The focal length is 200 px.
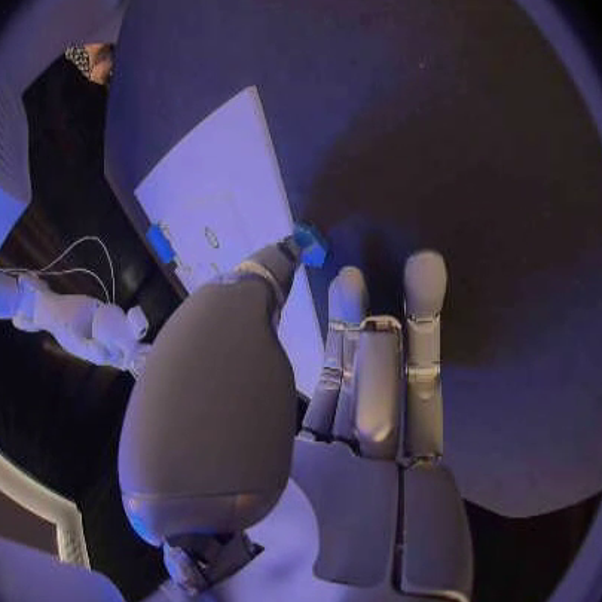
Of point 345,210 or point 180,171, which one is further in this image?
point 180,171

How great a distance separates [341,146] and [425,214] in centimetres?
4.6

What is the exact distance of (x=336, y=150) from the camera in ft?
0.28

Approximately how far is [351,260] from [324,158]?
5.1cm

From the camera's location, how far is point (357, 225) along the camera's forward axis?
0.10m

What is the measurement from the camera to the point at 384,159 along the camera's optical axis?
0.08m

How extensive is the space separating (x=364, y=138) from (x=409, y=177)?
0.076 ft

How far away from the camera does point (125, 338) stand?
32.5cm

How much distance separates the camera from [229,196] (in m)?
0.14

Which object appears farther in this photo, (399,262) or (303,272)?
(303,272)

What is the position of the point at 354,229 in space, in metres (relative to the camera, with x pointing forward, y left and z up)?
(0.108, -0.030, 0.032)

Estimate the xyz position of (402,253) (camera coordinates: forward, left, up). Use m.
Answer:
(0.098, -0.053, 0.021)

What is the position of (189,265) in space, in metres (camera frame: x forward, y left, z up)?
(0.299, 0.182, 0.050)

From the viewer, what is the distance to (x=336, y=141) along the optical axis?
0.08 m

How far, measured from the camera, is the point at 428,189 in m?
0.07

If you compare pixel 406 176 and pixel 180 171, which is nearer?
pixel 406 176

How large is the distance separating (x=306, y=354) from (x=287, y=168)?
0.608 ft

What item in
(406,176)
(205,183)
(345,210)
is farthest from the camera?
(205,183)

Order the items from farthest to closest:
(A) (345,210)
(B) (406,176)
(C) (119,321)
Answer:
(C) (119,321) → (A) (345,210) → (B) (406,176)

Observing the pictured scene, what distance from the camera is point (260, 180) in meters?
0.12

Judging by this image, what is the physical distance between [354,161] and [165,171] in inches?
8.13

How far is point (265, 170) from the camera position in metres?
0.12
